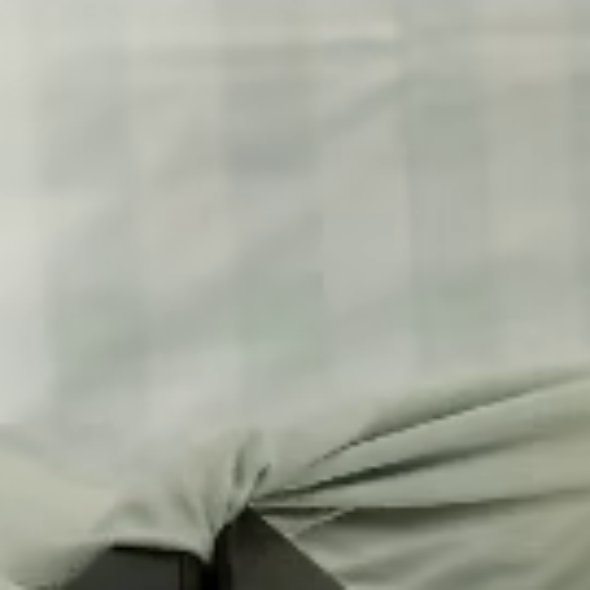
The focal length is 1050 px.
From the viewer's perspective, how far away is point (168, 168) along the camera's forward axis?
1.394 feet

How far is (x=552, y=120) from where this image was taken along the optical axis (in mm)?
468

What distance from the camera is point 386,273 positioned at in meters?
0.45

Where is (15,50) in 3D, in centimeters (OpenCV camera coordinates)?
(-11.0, -9.6, 41.3)

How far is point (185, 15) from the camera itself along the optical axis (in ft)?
1.41

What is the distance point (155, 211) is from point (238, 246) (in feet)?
0.12

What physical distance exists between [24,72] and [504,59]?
0.20 m

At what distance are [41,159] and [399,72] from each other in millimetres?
154

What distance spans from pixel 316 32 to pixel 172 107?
0.226 feet

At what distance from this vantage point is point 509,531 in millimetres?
442

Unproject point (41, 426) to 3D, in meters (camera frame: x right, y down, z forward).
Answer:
(-0.099, 0.051, 0.405)

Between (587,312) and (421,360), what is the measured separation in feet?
0.26

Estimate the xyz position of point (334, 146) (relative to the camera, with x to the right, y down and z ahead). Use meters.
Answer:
(0.016, -0.061, 0.443)

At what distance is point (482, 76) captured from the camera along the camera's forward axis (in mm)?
462

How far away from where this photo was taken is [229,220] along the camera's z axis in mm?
430

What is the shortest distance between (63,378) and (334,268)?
0.12m

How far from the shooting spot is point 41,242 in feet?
1.35

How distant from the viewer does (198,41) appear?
0.43 metres
